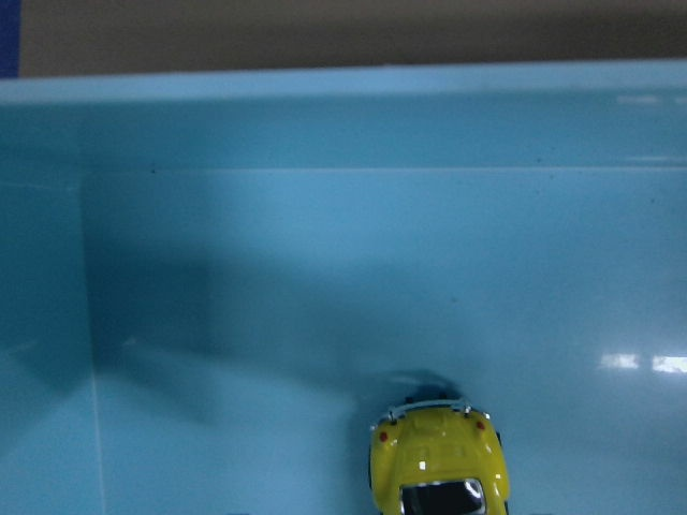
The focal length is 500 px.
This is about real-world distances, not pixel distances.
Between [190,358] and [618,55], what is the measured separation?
0.636 ft

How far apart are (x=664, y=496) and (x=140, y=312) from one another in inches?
8.49

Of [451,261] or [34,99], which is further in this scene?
[451,261]

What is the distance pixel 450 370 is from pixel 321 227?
73 millimetres

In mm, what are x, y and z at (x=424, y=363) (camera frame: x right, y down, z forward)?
(31, 41, 189)

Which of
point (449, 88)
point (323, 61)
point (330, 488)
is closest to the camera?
point (449, 88)

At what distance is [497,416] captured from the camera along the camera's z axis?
0.189 m

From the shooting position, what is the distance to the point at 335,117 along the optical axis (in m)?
0.103

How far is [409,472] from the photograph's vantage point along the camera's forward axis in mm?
162

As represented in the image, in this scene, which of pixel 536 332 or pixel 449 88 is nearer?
pixel 449 88

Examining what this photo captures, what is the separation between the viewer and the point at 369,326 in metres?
0.190

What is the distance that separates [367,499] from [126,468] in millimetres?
104

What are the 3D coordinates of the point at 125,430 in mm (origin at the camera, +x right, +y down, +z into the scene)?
(-93, 74, 209)

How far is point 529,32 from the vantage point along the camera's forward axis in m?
0.168

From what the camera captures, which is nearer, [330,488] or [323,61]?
[323,61]

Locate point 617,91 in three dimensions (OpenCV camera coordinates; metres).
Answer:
(0.047, -0.028, 0.084)

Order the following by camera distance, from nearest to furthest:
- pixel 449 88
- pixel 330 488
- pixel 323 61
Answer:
pixel 449 88, pixel 323 61, pixel 330 488

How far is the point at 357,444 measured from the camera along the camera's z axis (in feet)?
0.646

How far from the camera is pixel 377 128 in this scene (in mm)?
114

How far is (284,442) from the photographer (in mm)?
201

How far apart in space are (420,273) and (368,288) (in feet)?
0.066

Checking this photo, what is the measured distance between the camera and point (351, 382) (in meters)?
0.194

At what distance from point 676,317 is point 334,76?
0.162m
